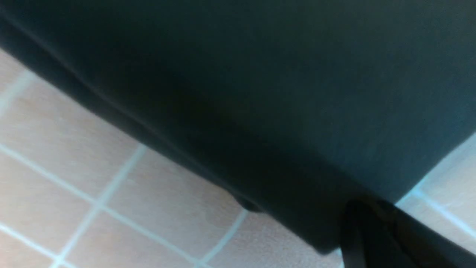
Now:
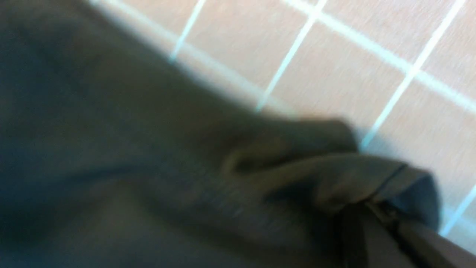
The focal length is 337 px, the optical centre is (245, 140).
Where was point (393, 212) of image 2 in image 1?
on the gripper
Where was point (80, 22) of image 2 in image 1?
out of view
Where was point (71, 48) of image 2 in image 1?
out of view
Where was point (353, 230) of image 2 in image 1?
on the gripper
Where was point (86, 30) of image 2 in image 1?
out of view
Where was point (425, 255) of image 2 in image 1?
on the gripper
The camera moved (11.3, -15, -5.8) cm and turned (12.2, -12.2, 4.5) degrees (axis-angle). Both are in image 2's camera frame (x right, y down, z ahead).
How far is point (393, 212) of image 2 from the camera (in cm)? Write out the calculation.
Match in image 1: it moves with the camera, so can't triangulate
Depth ≈ 10.1 cm
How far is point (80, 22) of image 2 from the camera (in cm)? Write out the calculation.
Match in image 1: out of view, so can't triangulate
Depth ≈ 14.7 cm
